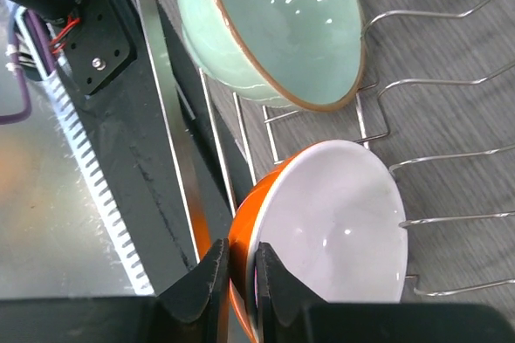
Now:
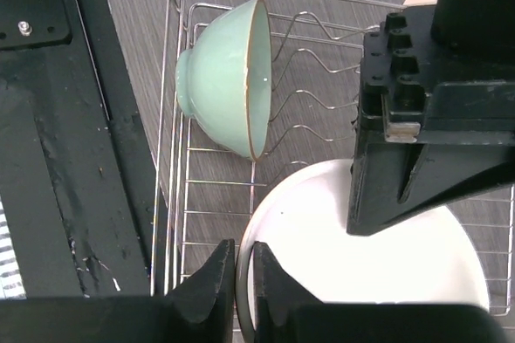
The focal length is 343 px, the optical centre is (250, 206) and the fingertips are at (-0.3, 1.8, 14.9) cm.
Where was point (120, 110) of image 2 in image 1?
[200, 103]
